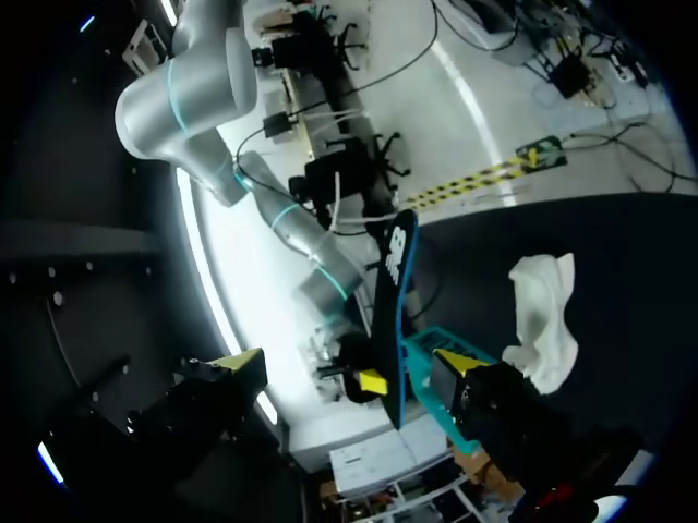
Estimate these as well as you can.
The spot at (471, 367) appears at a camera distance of 8 centimetres.
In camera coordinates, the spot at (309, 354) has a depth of 317 centimetres.
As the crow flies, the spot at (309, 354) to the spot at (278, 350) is 45 centimetres.
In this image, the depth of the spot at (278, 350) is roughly 310 centimetres.
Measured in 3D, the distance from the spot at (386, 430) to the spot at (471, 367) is 378 centimetres.
